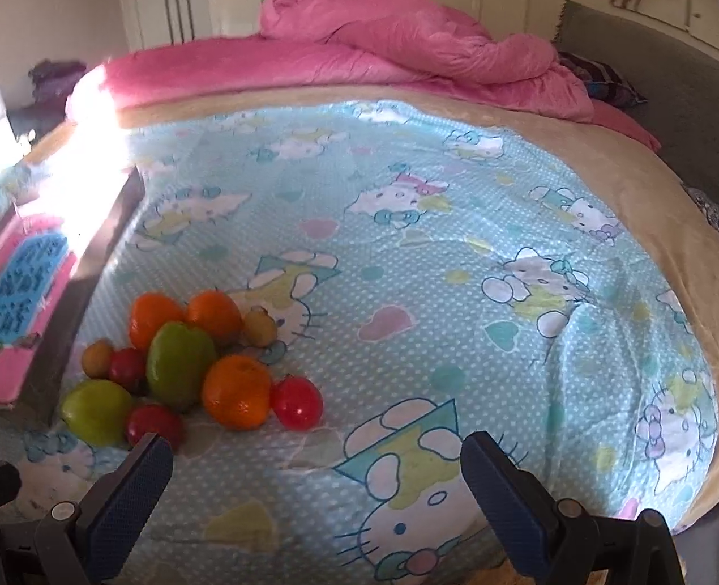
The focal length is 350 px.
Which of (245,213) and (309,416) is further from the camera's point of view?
(245,213)

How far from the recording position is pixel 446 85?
2.265ft

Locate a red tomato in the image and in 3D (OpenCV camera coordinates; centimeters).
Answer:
(295, 403), at (-3.2, 5.6, 16.8)

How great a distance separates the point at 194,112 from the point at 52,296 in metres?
0.456

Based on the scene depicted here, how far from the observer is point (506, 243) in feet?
1.016

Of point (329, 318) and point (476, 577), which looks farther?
point (329, 318)

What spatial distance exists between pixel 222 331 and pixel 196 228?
0.140 m

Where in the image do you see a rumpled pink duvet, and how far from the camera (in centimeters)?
(407, 51), 56.8 centimeters

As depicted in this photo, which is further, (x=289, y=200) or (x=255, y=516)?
(x=289, y=200)

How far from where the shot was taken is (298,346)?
21.6 cm

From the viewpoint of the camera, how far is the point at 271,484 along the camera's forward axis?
0.493ft

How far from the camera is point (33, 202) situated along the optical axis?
299 millimetres

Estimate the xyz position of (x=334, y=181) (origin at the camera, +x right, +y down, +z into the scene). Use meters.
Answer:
(-0.024, -0.118, 0.356)

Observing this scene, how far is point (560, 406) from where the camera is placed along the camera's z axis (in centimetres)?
19.1

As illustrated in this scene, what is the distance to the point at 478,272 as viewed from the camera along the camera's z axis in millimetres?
267

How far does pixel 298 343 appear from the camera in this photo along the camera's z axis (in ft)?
0.714

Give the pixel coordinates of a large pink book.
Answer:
(5, 301)

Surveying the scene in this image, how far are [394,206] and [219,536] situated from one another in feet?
0.986

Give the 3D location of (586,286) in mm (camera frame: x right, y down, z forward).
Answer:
(216, -12, 280)

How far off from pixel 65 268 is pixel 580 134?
102.7 centimetres
